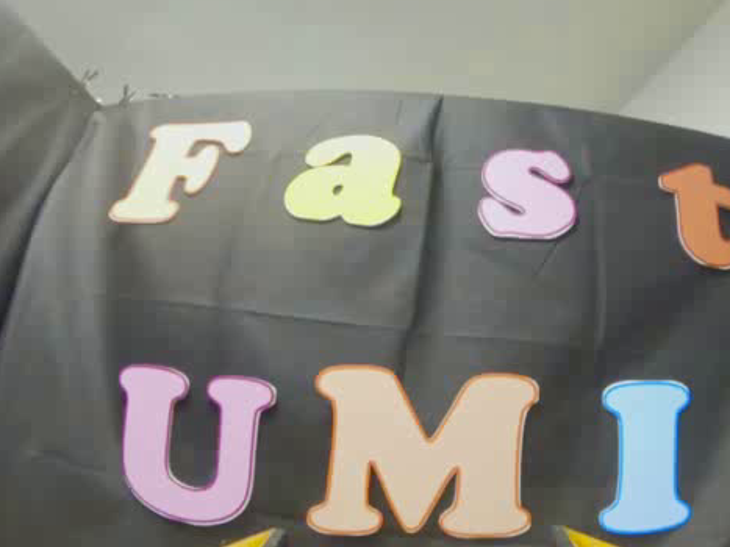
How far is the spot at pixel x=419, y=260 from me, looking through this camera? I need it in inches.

33.2 inches

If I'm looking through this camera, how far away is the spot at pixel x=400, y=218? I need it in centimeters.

89.7 centimeters

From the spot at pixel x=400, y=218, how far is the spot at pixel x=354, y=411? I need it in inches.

15.4 inches

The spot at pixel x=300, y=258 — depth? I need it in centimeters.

89.1 centimeters

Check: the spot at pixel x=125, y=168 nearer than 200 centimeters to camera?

Yes

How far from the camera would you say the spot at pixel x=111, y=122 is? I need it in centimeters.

122.0 centimeters

